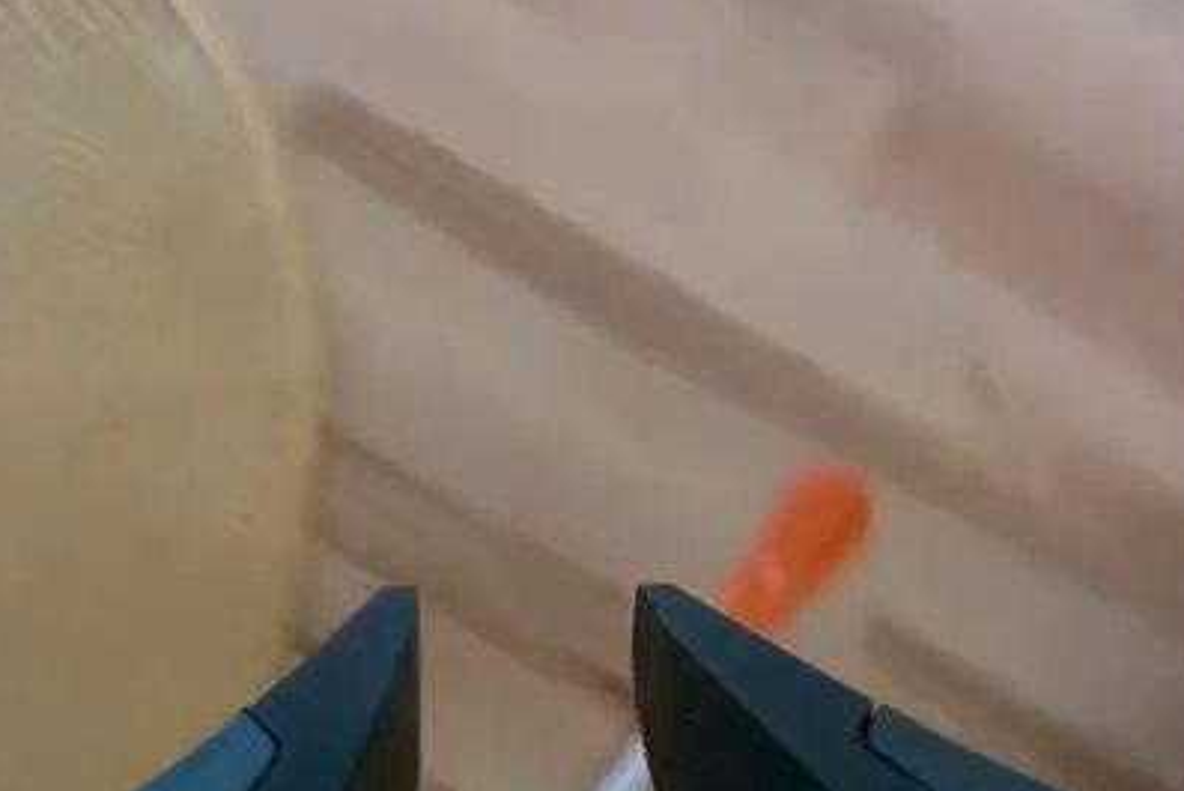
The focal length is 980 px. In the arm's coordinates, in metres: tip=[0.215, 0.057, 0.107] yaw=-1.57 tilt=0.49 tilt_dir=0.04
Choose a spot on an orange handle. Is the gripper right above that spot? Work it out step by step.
Orange handle: at (797, 547)
Spot straight below the gripper: (517, 624)
Gap right in the image ~ 0.065 m
Gap up in the image ~ 0.017 m
Image right, in the arm's axes = (cos(yaw), sin(yaw)) = (cos(-1.57), sin(-1.57)) = (0.001, -1.000)
Image up, in the arm's axes = (-sin(yaw), cos(yaw)) = (1.000, 0.001)
Move = gap right * image right + gap up * image up = 0.065 * (0.001, -1.000) + 0.017 * (1.000, 0.001) = (0.017, -0.065) m
Goal = tip + move = (0.215, 0.057) + (0.017, -0.065) = (0.232, -0.008) m
Distance to move = sqrt(0.017**2 + (-0.065)**2) = 0.067 m
Lined up (within 0.02 m)? 0.067 >= 0.02, so no
